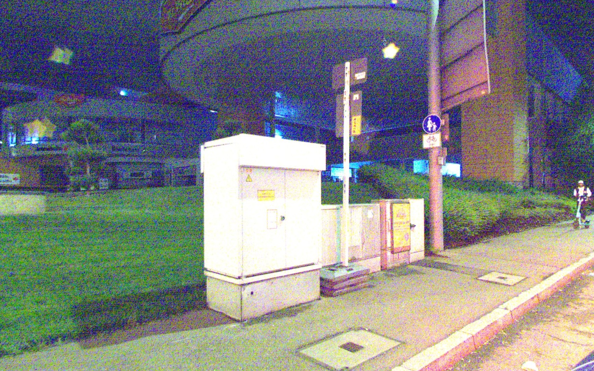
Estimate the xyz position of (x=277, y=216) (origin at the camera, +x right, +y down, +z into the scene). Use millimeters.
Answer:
(-225, 334, 4226)

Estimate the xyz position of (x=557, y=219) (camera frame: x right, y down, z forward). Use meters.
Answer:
(11.45, 1.45, 16.91)

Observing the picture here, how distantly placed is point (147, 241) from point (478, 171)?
24794 millimetres

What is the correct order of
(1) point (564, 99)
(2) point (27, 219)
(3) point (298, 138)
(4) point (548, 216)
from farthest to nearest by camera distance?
(1) point (564, 99)
(4) point (548, 216)
(2) point (27, 219)
(3) point (298, 138)

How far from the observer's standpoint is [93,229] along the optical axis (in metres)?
6.22

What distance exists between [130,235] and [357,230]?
387 centimetres

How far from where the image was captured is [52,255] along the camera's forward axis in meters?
4.96

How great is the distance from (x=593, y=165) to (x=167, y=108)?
46020mm

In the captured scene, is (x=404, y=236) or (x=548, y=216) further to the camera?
(x=548, y=216)

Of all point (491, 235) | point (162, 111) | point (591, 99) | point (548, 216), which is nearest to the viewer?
point (491, 235)

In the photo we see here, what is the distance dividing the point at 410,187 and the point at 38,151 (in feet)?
167

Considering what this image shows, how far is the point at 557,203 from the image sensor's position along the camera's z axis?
2041 centimetres

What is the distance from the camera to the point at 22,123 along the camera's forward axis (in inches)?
1876

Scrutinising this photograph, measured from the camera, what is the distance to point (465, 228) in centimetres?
938

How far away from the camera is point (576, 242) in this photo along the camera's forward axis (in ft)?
32.2

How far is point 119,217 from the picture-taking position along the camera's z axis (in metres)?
7.41

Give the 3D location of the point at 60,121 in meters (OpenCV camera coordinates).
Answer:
(-35.03, -9.19, 53.80)

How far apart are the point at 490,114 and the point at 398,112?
2379 centimetres

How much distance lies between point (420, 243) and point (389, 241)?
43.1 inches

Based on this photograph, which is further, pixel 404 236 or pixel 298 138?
pixel 404 236

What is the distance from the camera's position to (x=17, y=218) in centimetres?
595

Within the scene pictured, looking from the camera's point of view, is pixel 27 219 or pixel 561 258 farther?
pixel 561 258

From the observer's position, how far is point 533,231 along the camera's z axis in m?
12.5
